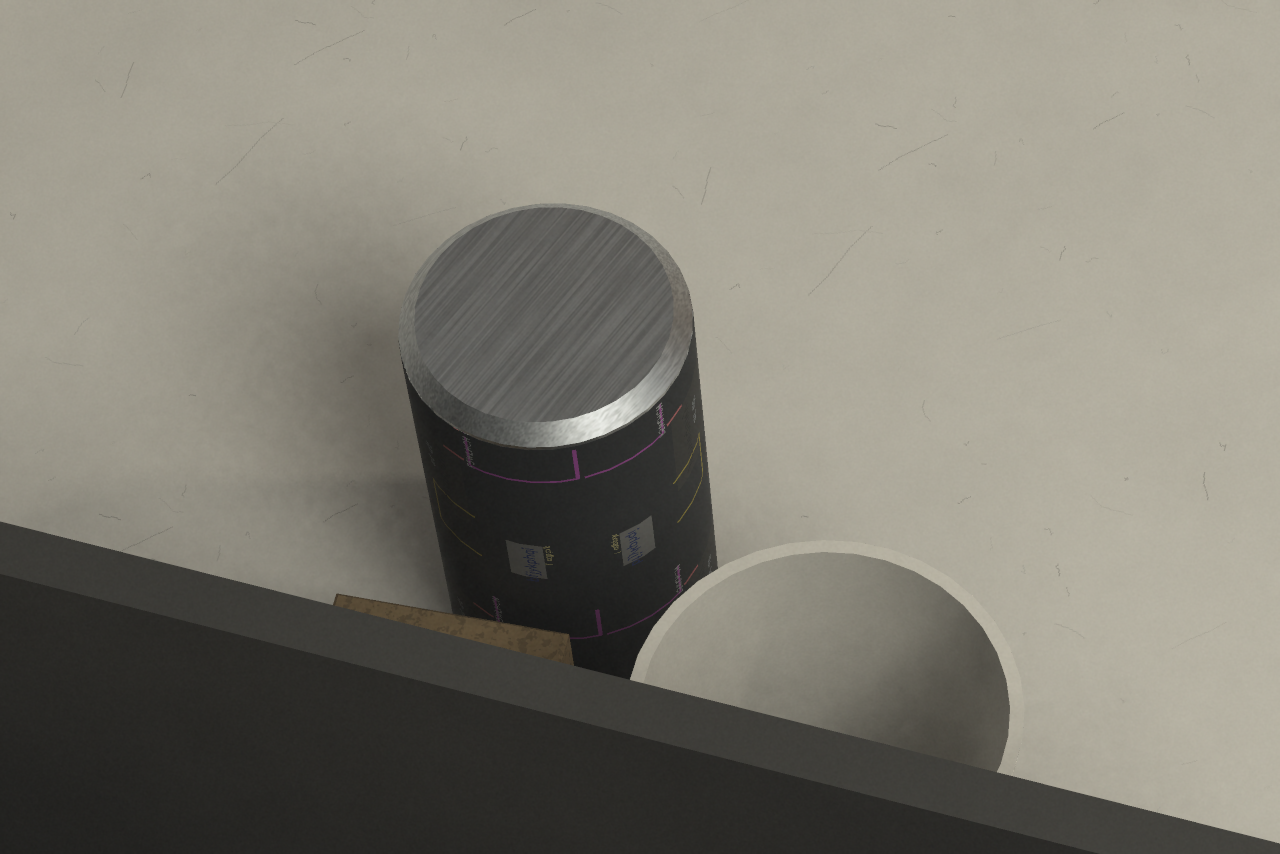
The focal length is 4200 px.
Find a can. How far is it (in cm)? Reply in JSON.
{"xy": [561, 426], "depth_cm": 91.9}
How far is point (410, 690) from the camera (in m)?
0.777
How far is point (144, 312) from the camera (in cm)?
109.1
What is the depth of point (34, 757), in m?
0.857
